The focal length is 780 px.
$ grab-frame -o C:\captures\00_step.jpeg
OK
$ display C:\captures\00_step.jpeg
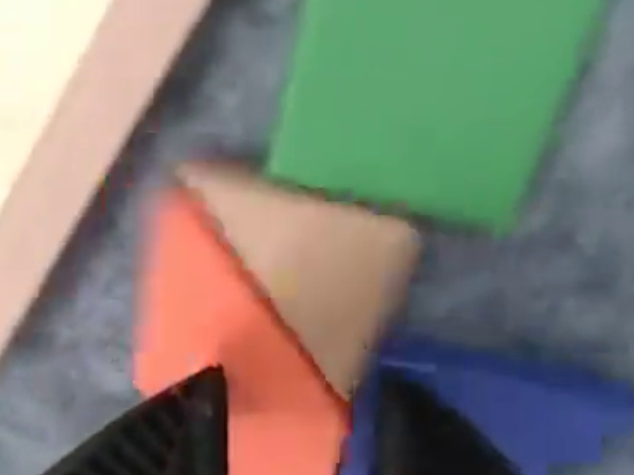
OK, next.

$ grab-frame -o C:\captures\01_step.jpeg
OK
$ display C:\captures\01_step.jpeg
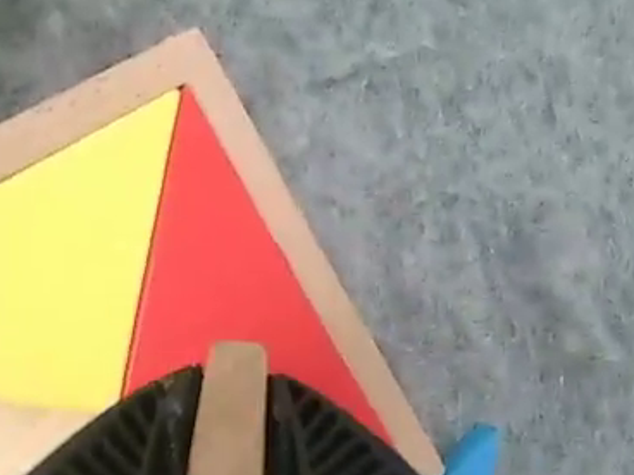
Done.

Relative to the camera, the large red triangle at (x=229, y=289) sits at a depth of 17.0 cm.
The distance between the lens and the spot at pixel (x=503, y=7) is 23.7 cm.
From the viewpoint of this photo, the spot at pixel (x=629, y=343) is 25.1 cm away.
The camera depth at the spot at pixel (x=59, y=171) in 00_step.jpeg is 10.6 cm.
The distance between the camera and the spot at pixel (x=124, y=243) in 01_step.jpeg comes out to 15.8 cm.
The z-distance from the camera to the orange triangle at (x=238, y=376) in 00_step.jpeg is 12.5 cm.
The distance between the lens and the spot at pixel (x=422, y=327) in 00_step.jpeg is 12.3 cm.
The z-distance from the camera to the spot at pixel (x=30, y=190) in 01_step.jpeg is 14.9 cm.
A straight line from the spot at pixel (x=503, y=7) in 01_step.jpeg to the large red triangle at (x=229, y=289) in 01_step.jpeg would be 12.7 cm long.
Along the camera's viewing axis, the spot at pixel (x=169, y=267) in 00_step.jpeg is 11.8 cm out.
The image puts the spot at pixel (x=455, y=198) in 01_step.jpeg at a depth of 22.1 cm.
